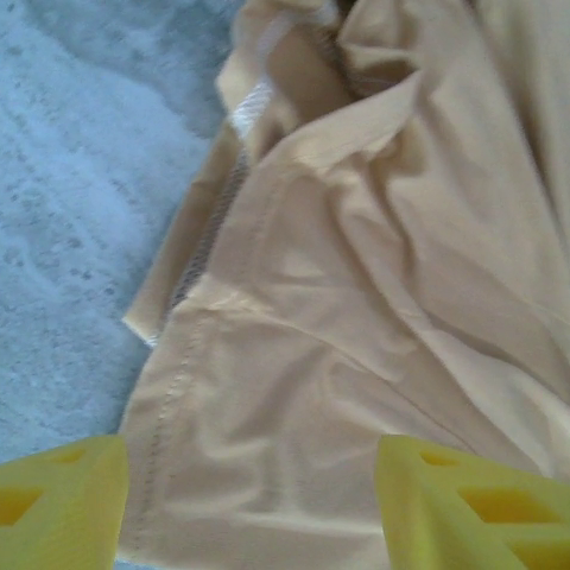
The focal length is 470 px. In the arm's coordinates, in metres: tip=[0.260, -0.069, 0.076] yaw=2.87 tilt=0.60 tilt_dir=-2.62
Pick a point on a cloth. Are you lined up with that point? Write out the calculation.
Cloth: at (387, 260)
Where the gripper would land if it went straight down: (169, 393)
Gap right in the picture ≈ 0.087 m
Gap up in the picture ≈ 0.043 m
Picture right, in the arm's axes = (cos(yaw), sin(yaw)) = (cos(2.87), sin(2.87)) = (-0.963, 0.268)
Picture up, in the arm's axes = (-sin(yaw), cos(yaw)) = (-0.268, -0.963)
Move = gap right · picture right + gap up · picture up = 0.087 · (-0.963, 0.268) + 0.043 · (-0.268, -0.963) = (-0.095, -0.018) m
Goal = tip + move = (0.260, -0.069) + (-0.095, -0.018) = (0.165, -0.087) m
Length of the move = √((-0.095)² + (-0.018)²) = 0.097 m
Lined up (within 0.02 m)? 0.097 ≥ 0.02, so no
